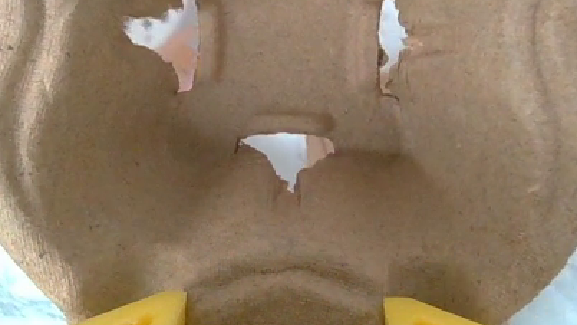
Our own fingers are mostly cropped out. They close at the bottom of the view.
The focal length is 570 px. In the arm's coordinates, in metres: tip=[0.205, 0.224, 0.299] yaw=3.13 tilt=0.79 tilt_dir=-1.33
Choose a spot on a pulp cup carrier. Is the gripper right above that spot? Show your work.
Pulp cup carrier: pixel (282, 16)
Going straight down, the gripper lands at: (283, 321)
Gap right in the image ≈ -0.005 m
Gap up in the image ≈ 0.064 m
Image right, in the arm's axes = (cos(yaw), sin(yaw)) = (cos(3.13), sin(3.13)) = (-1.000, 0.012)
Image up, in the arm's axes = (-sin(yaw), cos(yaw)) = (-0.012, -1.000)
Move = gap right × image right + gap up × image up = -0.005 × (-1.000, 0.012) + 0.064 × (-0.012, -1.000) = (0.004, -0.064) m
New position = tip + move = (0.205, 0.224) + (0.004, -0.064) = (0.209, 0.160) m
Length of the move = √(0.004² + (-0.064)²) = 0.064 m
Lined up (within 0.02 m)? 0.064 ≥ 0.02, so no
